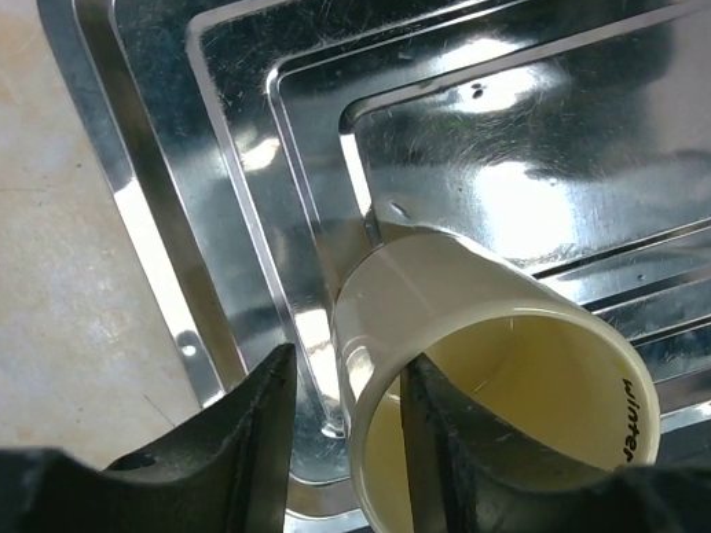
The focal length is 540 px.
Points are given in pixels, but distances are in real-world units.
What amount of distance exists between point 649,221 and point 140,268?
207 mm

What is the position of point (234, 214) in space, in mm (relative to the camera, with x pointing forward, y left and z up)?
(205, 46, 20)

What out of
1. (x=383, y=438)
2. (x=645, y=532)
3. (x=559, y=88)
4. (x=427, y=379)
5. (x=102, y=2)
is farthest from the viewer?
(x=559, y=88)

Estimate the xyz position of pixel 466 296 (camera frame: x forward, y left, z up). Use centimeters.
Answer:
(13.6, -2.8, -0.8)

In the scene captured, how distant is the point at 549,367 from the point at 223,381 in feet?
0.411

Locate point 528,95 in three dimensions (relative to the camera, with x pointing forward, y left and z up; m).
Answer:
(0.207, -0.066, 0.065)

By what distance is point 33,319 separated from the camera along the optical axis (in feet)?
0.683

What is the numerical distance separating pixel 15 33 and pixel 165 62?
5.2cm

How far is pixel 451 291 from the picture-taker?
0.143 meters

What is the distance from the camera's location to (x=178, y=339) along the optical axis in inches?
8.30

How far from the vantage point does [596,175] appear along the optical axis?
0.712ft

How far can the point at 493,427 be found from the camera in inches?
3.49

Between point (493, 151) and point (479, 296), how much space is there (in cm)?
9.5

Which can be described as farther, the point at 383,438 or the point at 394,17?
the point at 394,17

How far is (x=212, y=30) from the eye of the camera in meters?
0.190

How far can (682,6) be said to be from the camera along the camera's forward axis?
206 millimetres

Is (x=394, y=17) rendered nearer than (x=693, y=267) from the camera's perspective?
Yes

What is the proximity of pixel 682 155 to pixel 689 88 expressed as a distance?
1.00 inches

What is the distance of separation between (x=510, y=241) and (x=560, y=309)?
96mm

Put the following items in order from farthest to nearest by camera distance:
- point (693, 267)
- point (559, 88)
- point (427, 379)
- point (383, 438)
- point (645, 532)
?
point (693, 267) → point (559, 88) → point (383, 438) → point (427, 379) → point (645, 532)

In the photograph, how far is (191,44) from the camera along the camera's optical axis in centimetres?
19.0

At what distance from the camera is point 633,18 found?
205 mm

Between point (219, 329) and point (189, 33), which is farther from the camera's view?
point (219, 329)
